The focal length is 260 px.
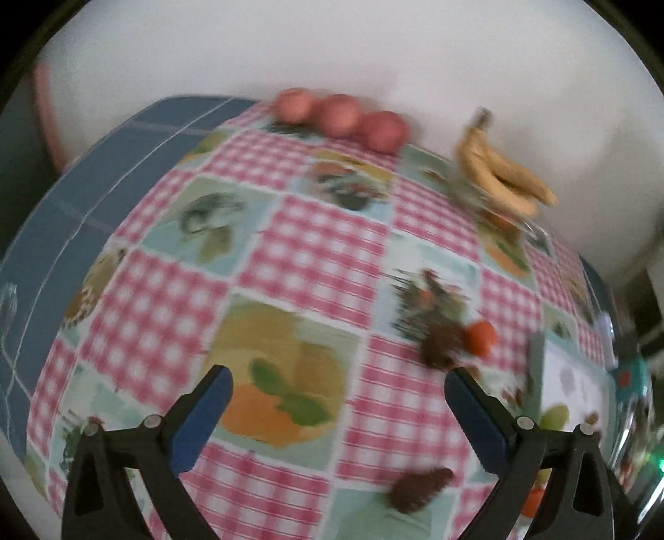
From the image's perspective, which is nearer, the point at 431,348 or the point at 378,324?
the point at 431,348

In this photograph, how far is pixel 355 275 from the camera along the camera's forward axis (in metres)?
0.24

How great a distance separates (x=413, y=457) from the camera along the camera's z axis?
0.17 meters

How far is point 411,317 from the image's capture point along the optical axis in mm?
229

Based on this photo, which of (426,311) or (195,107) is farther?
(195,107)

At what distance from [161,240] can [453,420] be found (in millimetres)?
325

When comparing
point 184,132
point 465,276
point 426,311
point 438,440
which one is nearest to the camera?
point 438,440

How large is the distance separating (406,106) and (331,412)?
0.47 meters

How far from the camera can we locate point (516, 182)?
294 millimetres

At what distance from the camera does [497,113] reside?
296 mm

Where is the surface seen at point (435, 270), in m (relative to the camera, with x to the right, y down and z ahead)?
(0.106, -0.023, 0.260)

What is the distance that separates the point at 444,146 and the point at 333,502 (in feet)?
1.76

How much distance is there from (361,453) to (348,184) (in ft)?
0.93

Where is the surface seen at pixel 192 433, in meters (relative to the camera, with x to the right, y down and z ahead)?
(-0.047, 0.046, 0.065)

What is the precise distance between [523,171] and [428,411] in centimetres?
36.8

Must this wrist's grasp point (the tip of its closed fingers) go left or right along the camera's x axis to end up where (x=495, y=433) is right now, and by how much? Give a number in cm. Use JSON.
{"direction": "right", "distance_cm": 5.1}

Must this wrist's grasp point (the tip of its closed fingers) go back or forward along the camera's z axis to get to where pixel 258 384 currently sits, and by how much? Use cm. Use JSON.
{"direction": "forward", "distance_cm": 4.3}

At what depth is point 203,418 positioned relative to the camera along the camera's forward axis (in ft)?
0.24

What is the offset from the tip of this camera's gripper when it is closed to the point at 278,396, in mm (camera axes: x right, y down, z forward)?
(-42, 41, 42)

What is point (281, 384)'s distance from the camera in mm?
178

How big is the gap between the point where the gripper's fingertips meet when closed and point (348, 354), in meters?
0.07

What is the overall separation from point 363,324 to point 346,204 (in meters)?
0.14

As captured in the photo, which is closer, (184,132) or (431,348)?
(431,348)

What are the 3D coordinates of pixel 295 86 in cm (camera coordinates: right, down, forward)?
(-7.8, -38.8, 36.0)

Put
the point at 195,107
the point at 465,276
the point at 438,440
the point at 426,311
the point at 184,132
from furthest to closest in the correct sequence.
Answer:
the point at 195,107, the point at 184,132, the point at 465,276, the point at 426,311, the point at 438,440

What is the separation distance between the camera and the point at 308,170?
292 millimetres

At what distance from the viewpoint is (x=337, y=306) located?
21.8 centimetres
